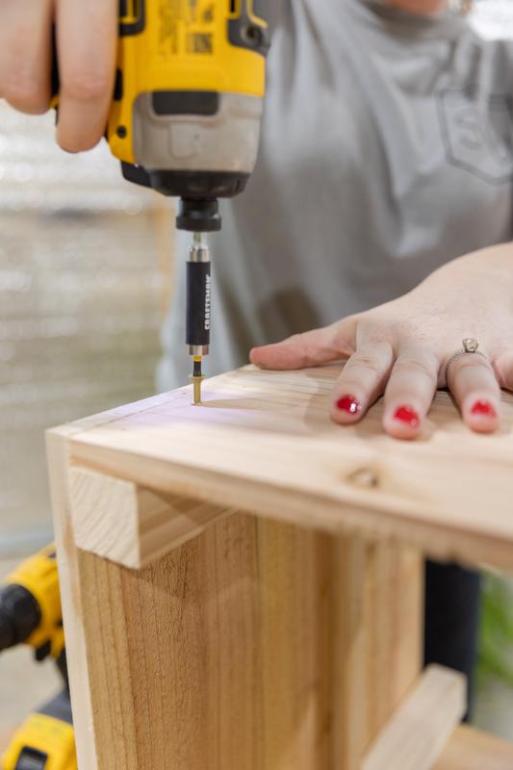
In reality, the magnetic bit extension near (197, 308) is 0.9 centimetres wide.
From one end to the other, the magnetic bit extension near (197, 308) is roughly 7.3 centimetres.
